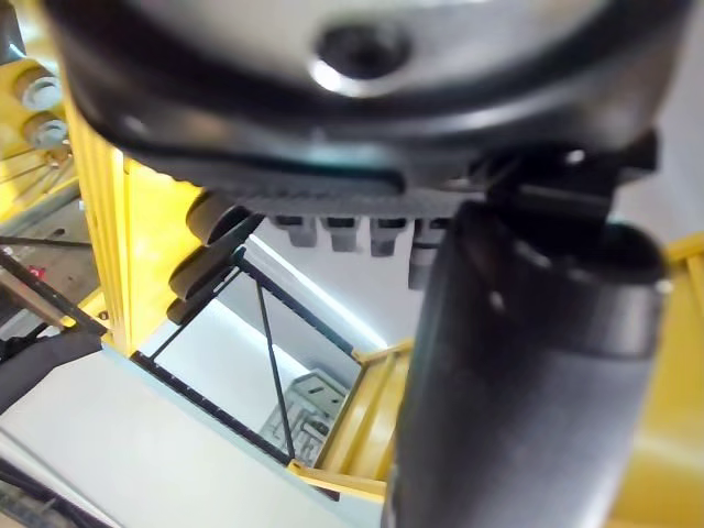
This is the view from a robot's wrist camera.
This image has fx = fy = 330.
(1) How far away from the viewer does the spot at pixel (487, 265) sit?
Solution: 2.1 in
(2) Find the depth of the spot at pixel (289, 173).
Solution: 2.2 in
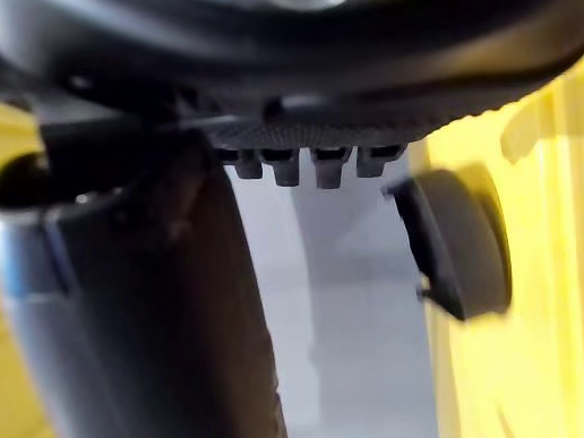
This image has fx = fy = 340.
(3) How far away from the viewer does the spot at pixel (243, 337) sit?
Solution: 2.7 in
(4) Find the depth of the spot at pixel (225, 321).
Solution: 2.5 in
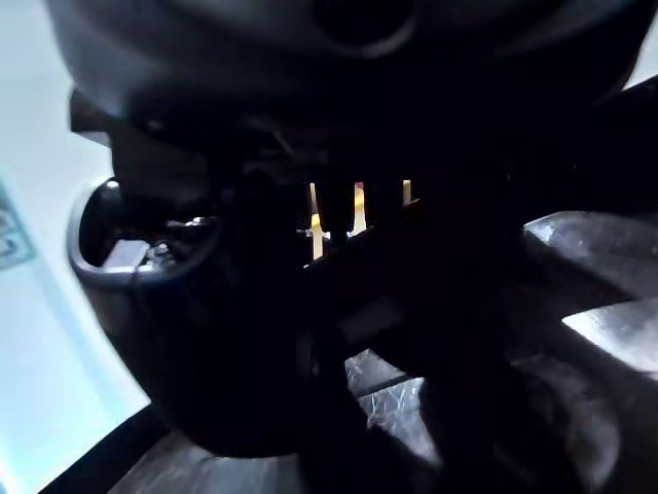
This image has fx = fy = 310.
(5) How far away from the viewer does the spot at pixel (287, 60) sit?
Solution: 1.5 in
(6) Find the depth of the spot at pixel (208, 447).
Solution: 2.3 in
